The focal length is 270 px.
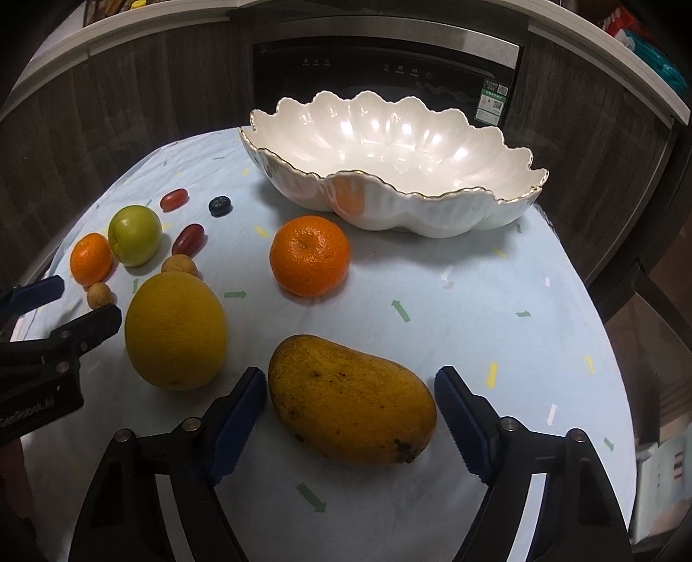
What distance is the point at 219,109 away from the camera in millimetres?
493

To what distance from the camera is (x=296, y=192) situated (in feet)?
0.522

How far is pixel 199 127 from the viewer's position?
18.75 inches

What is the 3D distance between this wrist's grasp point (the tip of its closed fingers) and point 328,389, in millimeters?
37

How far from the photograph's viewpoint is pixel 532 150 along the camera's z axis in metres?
0.331

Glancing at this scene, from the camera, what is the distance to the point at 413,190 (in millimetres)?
235

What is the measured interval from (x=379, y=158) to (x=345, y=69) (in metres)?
0.316

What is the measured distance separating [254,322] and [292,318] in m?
0.022

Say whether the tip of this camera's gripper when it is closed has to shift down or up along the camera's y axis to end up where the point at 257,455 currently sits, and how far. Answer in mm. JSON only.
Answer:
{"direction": "down", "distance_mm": 35}

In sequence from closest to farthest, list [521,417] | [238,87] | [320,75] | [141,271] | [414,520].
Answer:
[414,520]
[521,417]
[141,271]
[320,75]
[238,87]

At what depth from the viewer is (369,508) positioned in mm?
89

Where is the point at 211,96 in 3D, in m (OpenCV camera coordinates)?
(-0.339, -0.495, 0.444)

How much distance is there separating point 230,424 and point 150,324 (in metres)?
0.053

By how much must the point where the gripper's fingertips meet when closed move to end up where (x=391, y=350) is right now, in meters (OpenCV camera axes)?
(0.021, -0.009, 0.011)

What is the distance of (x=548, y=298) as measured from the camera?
0.546ft

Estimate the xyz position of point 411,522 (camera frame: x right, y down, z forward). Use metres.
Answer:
(0.027, 0.099, 0.085)

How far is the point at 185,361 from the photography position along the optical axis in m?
0.092

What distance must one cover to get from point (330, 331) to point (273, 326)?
0.106 feet

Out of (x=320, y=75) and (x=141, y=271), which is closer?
(x=141, y=271)

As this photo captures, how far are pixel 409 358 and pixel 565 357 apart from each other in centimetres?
11.6

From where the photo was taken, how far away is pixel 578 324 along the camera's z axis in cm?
15.1

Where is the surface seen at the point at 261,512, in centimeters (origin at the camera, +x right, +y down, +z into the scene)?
(-3.9, 9.3, 8.4)

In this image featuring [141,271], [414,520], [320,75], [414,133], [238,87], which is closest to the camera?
[414,520]

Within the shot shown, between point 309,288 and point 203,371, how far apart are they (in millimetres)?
70

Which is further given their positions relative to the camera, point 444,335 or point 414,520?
point 444,335

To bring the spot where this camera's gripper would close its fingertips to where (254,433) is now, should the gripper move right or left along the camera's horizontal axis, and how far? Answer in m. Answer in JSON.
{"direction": "left", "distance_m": 0.046}

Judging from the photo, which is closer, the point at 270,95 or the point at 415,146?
the point at 415,146
